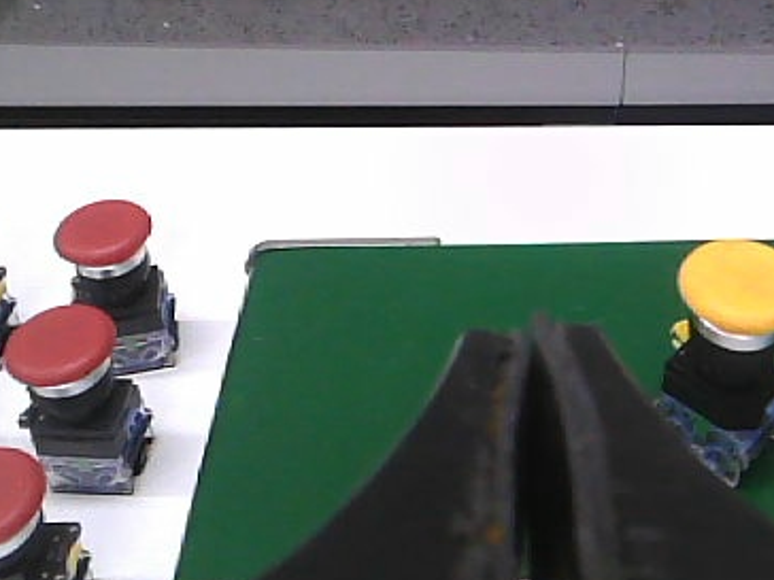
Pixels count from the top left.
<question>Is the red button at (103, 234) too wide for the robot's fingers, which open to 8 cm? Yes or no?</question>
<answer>No.</answer>
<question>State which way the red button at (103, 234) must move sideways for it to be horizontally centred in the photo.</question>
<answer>Right.</answer>
